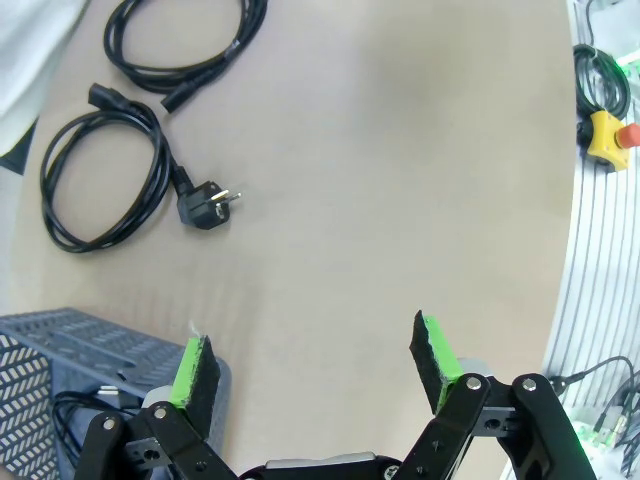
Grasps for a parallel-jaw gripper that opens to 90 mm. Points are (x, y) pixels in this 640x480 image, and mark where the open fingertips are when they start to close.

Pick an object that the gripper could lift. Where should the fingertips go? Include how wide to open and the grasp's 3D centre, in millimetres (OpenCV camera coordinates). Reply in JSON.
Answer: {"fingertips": [[104, 263], [113, 214]], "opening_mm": 47, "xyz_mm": [-201, -6, 301]}

